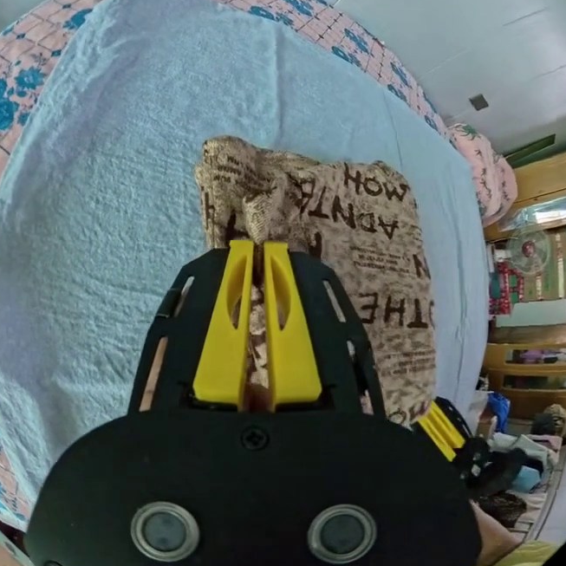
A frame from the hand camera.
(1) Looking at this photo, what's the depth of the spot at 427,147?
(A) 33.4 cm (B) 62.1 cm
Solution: B
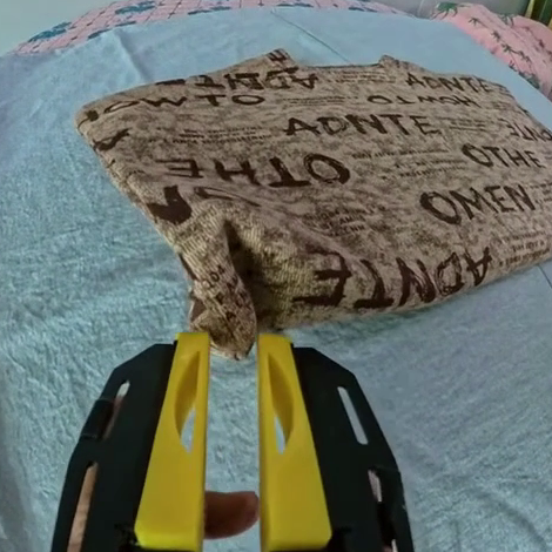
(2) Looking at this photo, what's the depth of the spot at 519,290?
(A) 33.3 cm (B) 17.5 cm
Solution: A
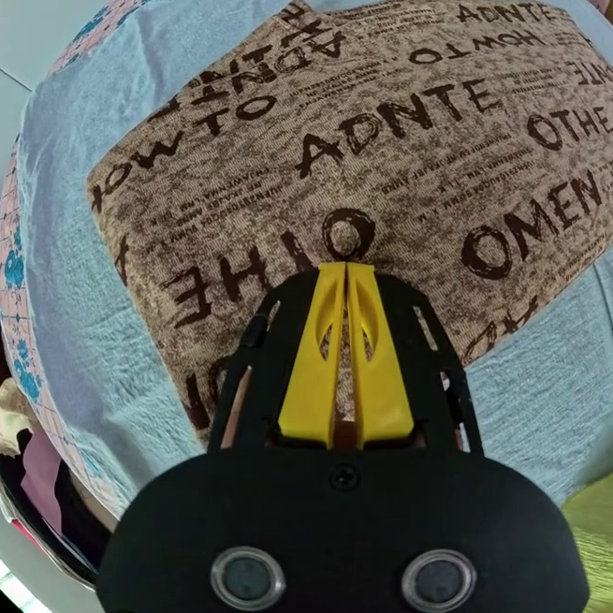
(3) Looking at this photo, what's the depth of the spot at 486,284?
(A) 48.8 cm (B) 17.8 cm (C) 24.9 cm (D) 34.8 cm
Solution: B
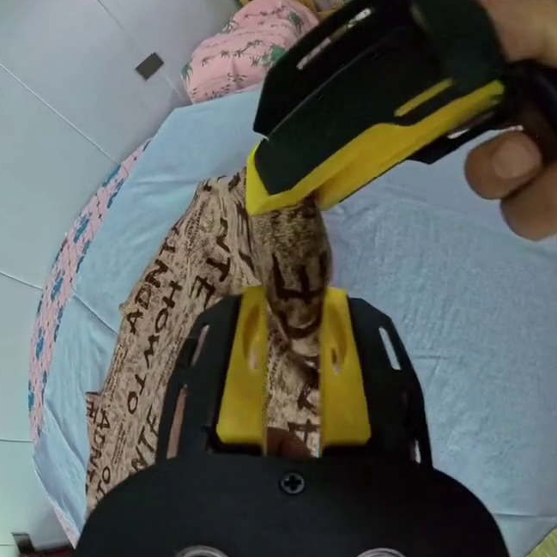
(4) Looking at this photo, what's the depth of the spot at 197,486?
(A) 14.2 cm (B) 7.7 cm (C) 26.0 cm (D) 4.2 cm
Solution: D
